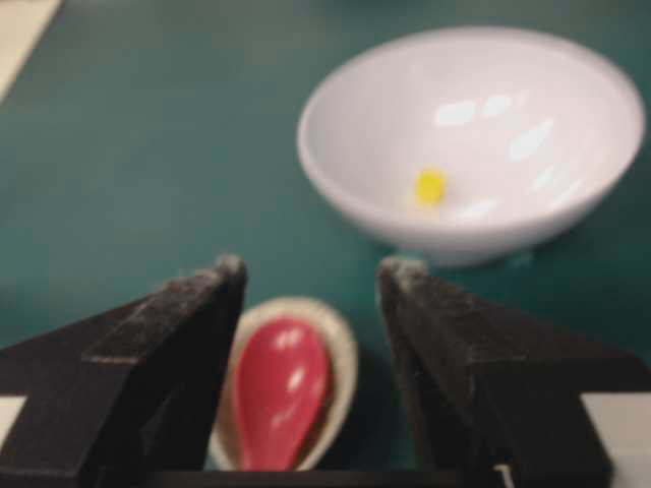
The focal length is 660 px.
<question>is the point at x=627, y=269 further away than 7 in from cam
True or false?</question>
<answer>True</answer>
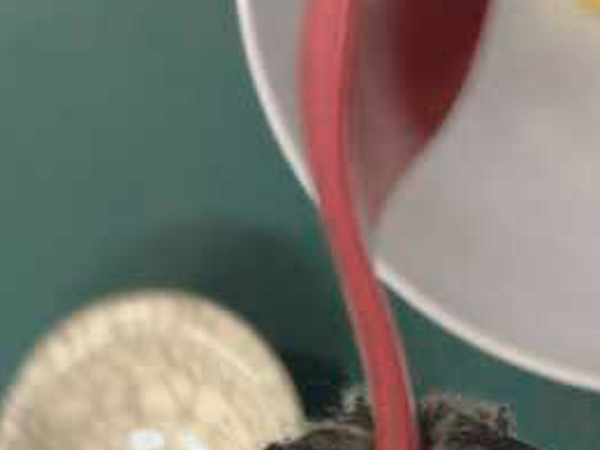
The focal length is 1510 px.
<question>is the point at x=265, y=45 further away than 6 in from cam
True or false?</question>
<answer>True</answer>
